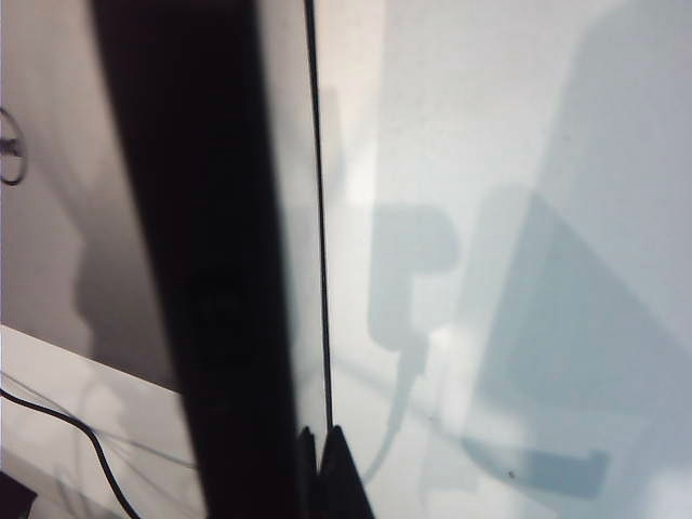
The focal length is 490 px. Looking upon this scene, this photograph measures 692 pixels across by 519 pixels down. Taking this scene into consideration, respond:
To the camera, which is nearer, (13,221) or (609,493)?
(609,493)

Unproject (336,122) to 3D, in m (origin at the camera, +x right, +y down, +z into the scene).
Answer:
(-0.006, -0.049, 0.179)

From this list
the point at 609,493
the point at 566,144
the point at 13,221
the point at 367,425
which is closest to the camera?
the point at 566,144

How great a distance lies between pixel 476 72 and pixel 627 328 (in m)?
0.09

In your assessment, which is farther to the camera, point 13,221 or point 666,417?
point 13,221

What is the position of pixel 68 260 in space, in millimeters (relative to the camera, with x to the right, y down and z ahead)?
(-150, 1, 261)

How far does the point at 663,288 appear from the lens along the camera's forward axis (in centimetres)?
14.3

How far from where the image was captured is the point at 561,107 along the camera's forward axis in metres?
0.14

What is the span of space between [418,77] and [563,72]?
4.4cm

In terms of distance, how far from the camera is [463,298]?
176mm

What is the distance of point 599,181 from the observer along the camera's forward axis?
14.3 centimetres

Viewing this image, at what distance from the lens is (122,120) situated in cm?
20.7

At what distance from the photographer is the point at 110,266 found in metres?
0.24

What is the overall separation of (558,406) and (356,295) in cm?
8.3

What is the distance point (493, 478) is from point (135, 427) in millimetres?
229

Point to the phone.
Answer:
(207, 271)

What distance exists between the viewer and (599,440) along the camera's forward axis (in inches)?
6.56

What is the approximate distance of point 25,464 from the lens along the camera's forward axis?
1.401 ft
